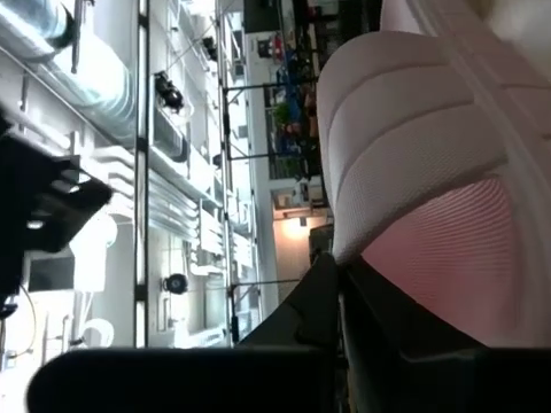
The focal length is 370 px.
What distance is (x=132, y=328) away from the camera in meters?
3.305

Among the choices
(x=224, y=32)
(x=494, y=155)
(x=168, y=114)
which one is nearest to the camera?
(x=494, y=155)

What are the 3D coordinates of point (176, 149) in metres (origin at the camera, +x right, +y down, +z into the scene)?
(-1.116, -0.646, 4.360)

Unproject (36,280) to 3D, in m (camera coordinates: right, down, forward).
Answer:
(-1.756, 0.547, 2.898)

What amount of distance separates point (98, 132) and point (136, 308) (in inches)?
70.35

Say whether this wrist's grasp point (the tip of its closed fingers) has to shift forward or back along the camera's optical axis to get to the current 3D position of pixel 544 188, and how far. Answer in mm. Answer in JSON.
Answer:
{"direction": "back", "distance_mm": 25}

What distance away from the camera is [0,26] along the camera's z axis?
276.8 centimetres

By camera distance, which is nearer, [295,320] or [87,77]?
[295,320]

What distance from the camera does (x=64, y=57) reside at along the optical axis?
3129 millimetres

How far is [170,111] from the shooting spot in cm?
435.6

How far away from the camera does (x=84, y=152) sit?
356.5 centimetres

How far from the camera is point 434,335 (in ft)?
0.193

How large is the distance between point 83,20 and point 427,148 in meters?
3.890

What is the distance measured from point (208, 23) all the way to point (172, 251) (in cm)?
290.3

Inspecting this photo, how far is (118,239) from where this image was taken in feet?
11.136

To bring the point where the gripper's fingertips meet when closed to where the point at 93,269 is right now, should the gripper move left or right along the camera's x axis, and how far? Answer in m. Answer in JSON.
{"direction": "left", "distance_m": 1.437}

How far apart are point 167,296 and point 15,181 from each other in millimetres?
4051

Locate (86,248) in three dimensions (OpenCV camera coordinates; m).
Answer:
(-1.443, 0.323, 2.995)

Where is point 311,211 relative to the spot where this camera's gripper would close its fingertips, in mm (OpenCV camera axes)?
(450, 46, 4633)

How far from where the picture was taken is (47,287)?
2883 millimetres

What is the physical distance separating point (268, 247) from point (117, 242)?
6.284ft

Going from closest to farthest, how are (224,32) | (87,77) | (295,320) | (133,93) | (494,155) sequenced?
(295,320), (494,155), (87,77), (133,93), (224,32)

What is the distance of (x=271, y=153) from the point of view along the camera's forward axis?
4.652 m

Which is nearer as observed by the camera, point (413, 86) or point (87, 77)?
point (413, 86)

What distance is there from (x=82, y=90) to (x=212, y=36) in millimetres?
2087

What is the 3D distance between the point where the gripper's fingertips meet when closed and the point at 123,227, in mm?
3581
